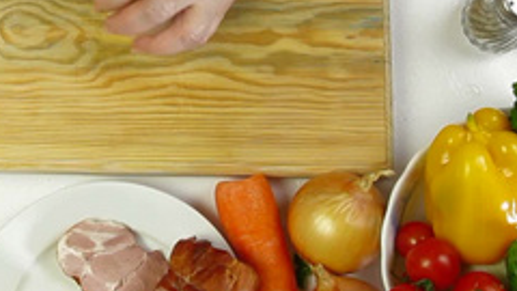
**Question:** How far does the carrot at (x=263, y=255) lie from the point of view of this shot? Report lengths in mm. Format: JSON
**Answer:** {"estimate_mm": 925}

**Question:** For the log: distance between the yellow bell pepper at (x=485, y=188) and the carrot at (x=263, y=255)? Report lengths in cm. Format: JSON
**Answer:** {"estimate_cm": 18.6}

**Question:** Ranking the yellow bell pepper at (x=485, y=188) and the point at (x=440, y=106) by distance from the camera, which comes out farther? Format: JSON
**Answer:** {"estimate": "point at (x=440, y=106)"}

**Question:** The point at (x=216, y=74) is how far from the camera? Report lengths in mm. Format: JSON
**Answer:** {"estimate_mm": 980}

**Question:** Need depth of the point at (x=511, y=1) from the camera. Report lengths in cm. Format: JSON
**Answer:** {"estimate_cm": 90.0}

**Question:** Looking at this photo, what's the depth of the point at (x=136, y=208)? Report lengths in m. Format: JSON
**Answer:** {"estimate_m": 0.947}

